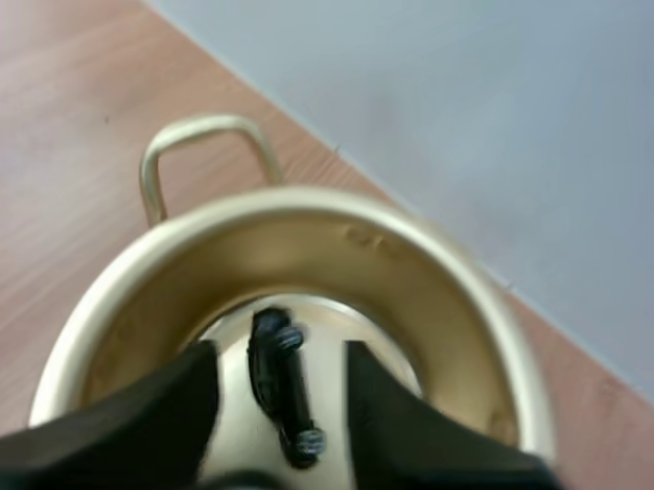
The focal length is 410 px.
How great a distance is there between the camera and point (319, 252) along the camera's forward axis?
175 millimetres

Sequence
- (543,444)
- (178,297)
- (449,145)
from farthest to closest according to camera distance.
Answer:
(449,145) > (178,297) > (543,444)

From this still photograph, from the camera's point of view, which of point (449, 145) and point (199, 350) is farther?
point (449, 145)

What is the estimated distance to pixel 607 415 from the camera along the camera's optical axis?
0.691 feet

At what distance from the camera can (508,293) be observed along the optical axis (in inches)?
9.41

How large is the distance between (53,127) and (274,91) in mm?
144

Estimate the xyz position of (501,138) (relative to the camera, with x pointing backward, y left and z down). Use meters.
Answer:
(-0.184, -0.080, -0.049)

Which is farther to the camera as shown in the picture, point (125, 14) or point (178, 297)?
point (125, 14)

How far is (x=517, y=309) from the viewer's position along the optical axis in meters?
0.23

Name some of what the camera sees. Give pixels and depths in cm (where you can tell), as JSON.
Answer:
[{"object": "small black car", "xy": [281, 385]}, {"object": "loop handle", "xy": [205, 149], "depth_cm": 26.2}]

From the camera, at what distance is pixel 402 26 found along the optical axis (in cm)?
18.4

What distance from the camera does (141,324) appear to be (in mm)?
150

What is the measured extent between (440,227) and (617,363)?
120 millimetres

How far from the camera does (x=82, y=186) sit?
23.7 centimetres

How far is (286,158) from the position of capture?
267 mm

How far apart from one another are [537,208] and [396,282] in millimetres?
81

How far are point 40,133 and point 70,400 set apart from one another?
20.5 centimetres

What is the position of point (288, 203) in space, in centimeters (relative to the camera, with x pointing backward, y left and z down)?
(-16.0, 1.5, -1.6)
